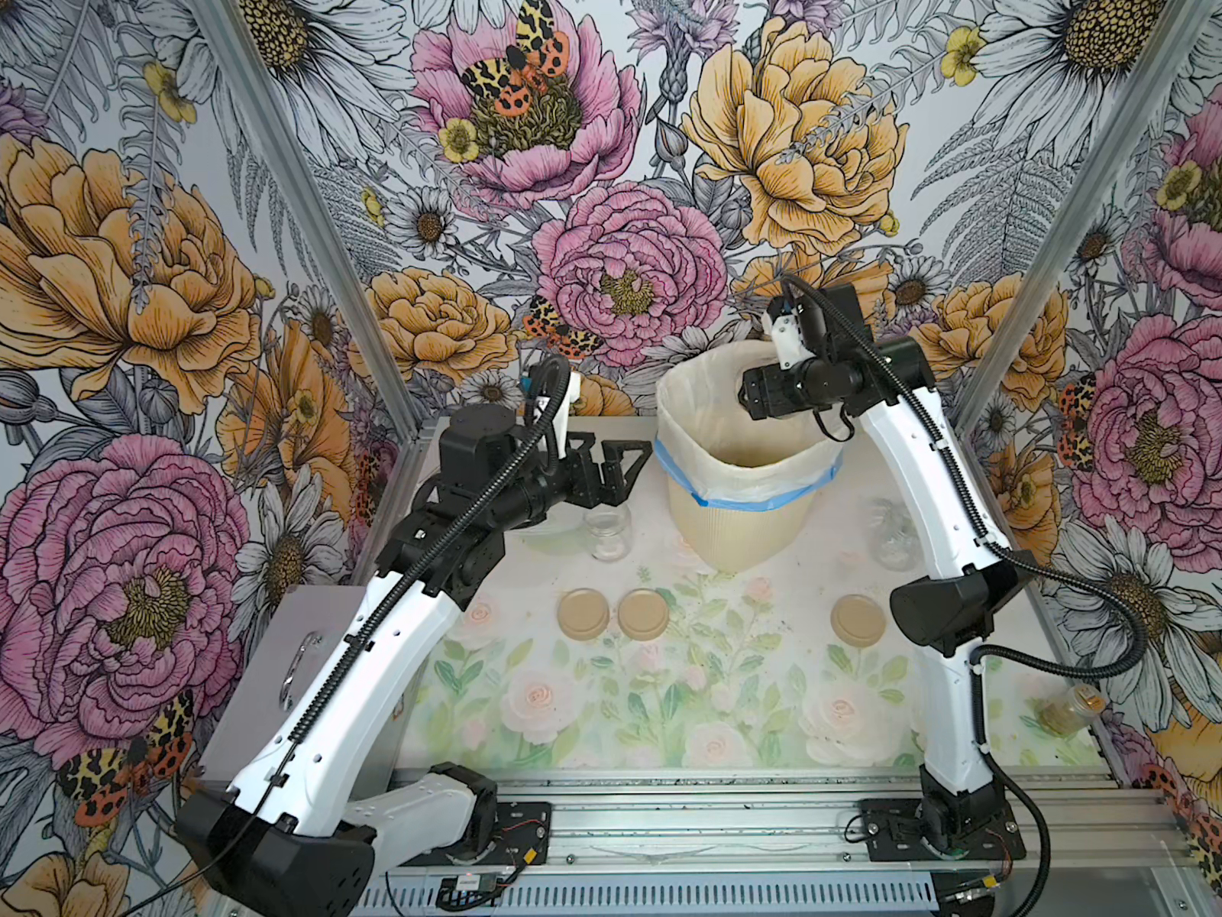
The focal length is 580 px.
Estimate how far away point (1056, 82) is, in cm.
80.2
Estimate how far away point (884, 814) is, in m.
0.761
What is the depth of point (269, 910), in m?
0.404
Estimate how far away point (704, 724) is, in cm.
85.0
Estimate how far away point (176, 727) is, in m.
0.669
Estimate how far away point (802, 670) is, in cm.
89.5
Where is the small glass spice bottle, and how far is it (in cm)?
(1070, 708), 78.9 cm
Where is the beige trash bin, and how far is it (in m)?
(722, 538), 0.849 m
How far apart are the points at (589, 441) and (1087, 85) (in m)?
0.845
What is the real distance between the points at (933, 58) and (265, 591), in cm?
117.5
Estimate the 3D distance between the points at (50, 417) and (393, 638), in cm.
41.3
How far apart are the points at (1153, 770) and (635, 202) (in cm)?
111.4
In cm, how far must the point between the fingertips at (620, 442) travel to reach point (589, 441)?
4.6
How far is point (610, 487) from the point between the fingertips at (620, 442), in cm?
10.0
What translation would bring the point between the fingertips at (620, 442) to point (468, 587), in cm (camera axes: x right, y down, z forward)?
-11.7, 13.5, -18.6
